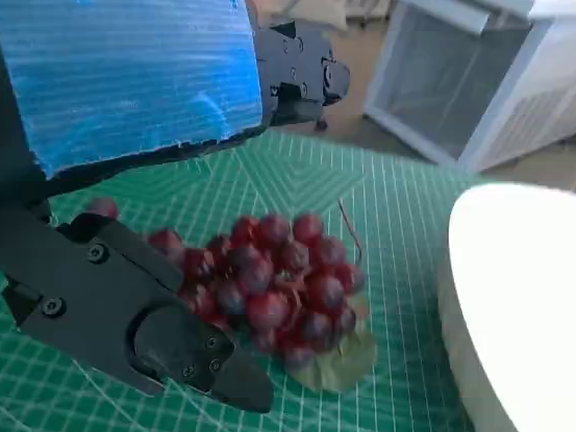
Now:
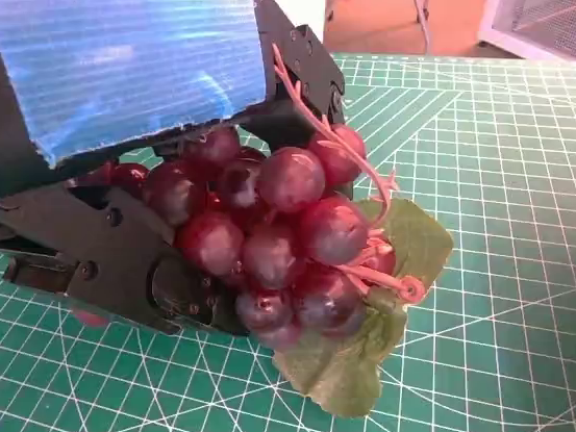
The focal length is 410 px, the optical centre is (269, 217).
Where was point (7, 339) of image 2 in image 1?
hidden
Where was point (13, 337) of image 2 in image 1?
hidden
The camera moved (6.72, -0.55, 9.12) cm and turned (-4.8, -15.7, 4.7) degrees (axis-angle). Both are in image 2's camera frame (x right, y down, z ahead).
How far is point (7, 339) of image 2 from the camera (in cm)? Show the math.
In image 1: hidden, so can't triangulate
Depth by eye ~ 14.8 cm
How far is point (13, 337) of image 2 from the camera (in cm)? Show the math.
In image 1: hidden, so can't triangulate
Depth by eye ~ 14.8 cm
